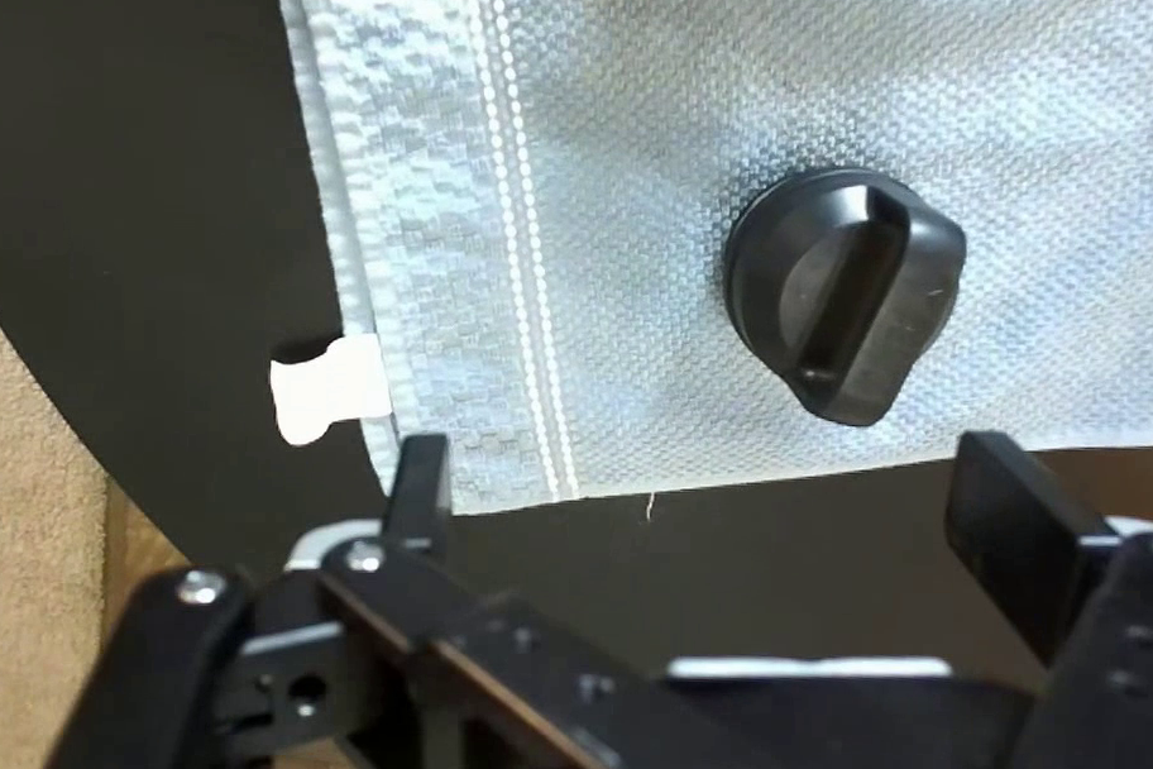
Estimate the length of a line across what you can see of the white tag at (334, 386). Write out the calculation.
True size ≈ 4.6 cm
Edge pixels: (275, 407), (385, 370)
Size in pixels = √((385 - 275)² + (407 - 370)²) = 116 px
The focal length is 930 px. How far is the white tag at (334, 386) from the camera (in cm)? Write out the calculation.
Distance = focal length × true size / size in pixels = 930 × 4.6 / 116 = 36.9 cm
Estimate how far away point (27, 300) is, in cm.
35.3
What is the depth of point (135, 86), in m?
0.32
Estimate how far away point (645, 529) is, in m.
0.41
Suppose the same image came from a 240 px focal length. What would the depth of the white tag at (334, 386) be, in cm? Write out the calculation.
Distance = focal length × true size / size in pixels = 240 × 4.6 / 116 = 9.5 cm
